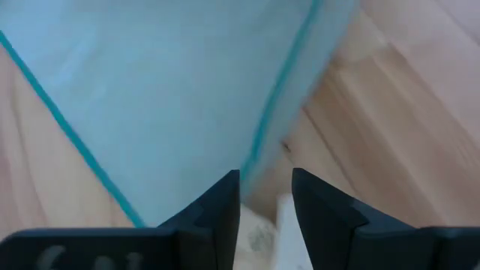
gripper advance to level with the small white tag at x=285, y=224 (cm) = 2.9
left or right the small white tag at x=285, y=224 = right
up-down alignment to the small white tag at x=285, y=224, tool frame (cm) = down 4.9
